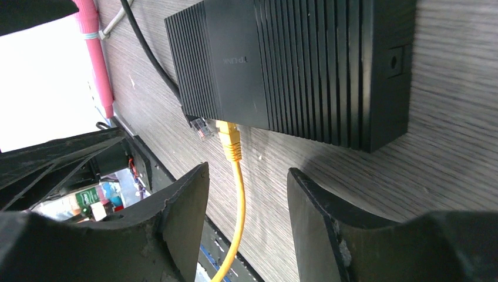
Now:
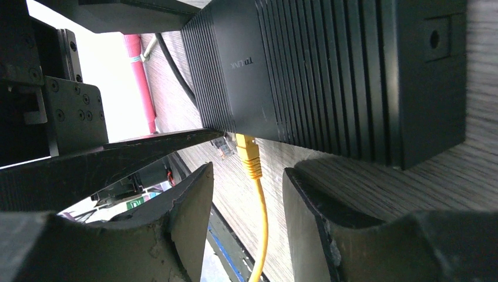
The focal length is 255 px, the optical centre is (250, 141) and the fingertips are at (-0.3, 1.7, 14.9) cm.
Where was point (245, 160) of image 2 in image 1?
[228, 144]
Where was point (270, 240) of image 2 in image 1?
[246, 217]
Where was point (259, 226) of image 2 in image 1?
[236, 206]
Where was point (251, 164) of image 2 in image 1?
[233, 148]
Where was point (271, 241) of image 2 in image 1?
[247, 218]
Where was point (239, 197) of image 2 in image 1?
[215, 178]
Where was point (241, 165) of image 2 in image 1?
[220, 148]
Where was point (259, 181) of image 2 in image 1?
[238, 163]
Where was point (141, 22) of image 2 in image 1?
out of view
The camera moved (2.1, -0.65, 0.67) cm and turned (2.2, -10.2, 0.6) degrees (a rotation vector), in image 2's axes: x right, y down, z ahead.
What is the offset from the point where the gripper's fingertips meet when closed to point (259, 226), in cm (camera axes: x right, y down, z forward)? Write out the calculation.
Same point in image 1: (236, 206)
Lens distortion: small
Without the rotation = (236, 206) rotated by (-2.2, 10.2, -0.6) degrees = (282, 217)
Parallax in x = 282 - 259 = 23 px
Pixels from centre = 282 - 250 = 32 px
Depth = (focal length × move right - pixels from centre × move ahead) / parallax = (255 × 2.1 - 32 × 0.67) / 23 = (535.5 - 21.44) / 23 = 514.06 / 23 = 22.4 cm
Right of the camera = (x - centre x) × depth / focal length = (259 - 250) × 22.4 / 255 = 0.8 cm
Down from the camera = (y - centre y) × depth / focal length = (226 - 141) × 22.4 / 255 = 7.5 cm
Offset = (right, down, depth) - fingertips = (0.8, 7.5, 22.4) - (-0.3, 1.7, 14.9) = (1.1, 5.8, 7.5) cm
If I closed now, would that point be between the fingertips? no
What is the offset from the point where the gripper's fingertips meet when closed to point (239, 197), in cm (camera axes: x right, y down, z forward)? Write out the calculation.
Same point in image 1: (215, 178)
Lens distortion: small
Without the rotation = (215, 178) rotated by (-2.2, 10.2, -0.6) degrees = (261, 188)
Parallax in x = 261 - 239 = 22 px
Pixels from centre = 261 - 250 = 11 px
Depth = (focal length × move right - pixels from centre × move ahead) / parallax = (255 × 2.1 - 11 × 0.67) / 22 = (535.5 - 7.37) / 22 = 528.13 / 22 = 24.0 cm
Right of the camera = (x - centre x) × depth / focal length = (239 - 250) × 24.0 / 255 = -1.0 cm
Down from the camera = (y - centre y) × depth / focal length = (197 - 141) × 24.0 / 255 = 5.3 cm
Offset = (right, down, depth) - fingertips = (-1.0, 5.3, 24.0) - (-0.3, 1.7, 14.9) = (-0.7, 3.6, 9.1) cm
If I closed now, would that point be between the fingertips? no
